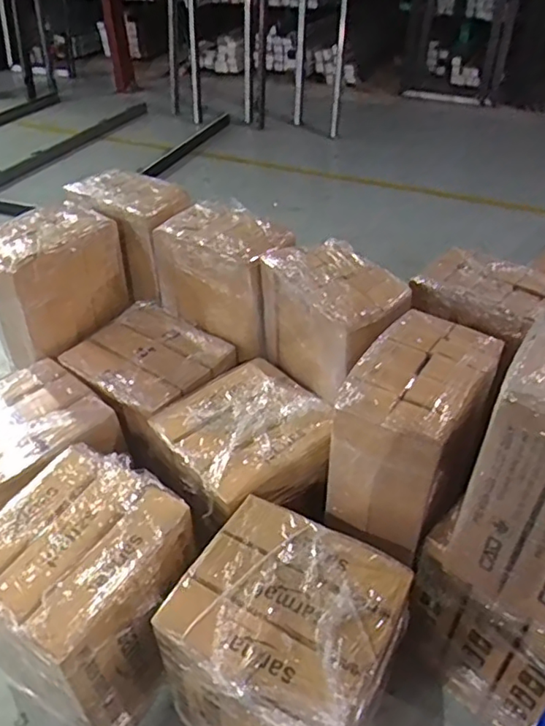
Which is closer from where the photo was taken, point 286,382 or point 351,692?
point 351,692

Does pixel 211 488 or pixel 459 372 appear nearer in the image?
pixel 459 372

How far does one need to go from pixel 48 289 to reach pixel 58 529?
73.6 cm

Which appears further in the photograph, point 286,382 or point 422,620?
point 286,382

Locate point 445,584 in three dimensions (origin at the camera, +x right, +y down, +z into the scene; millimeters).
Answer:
(376, 483, 1265)

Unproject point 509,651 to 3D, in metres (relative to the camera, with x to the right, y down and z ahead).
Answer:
(0.491, 0.599, 1.203)

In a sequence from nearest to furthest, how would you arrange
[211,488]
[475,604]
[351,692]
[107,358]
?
[351,692] → [475,604] → [211,488] → [107,358]

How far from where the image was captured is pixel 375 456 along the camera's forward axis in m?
1.18

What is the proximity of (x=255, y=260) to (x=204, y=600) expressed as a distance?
970 mm

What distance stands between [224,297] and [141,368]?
1.081 ft

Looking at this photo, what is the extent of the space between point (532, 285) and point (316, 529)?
2.730 ft

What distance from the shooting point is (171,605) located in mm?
1130

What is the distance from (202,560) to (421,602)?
1.798 ft

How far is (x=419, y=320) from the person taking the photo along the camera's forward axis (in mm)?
1395

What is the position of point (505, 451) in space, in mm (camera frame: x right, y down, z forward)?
(382, 146, 953)

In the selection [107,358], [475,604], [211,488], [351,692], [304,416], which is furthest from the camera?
[107,358]

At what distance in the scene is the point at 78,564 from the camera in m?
1.20

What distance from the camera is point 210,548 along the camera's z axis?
123.8 cm

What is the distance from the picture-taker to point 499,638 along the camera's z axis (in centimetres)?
120.1

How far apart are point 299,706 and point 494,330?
0.96 meters

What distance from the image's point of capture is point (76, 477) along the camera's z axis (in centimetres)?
140.2

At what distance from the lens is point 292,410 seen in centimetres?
155.3

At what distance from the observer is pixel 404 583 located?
3.842ft
